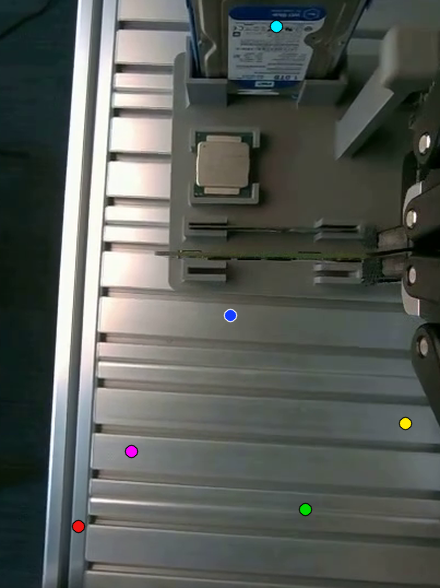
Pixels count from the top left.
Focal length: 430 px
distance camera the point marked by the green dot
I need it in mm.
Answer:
373
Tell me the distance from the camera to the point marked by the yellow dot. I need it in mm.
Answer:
370
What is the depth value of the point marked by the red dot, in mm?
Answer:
378
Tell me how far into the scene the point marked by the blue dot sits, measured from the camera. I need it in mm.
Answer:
373
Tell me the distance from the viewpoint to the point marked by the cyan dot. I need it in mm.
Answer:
265
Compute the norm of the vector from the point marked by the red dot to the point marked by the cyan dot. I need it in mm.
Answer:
420
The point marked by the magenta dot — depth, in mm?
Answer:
377
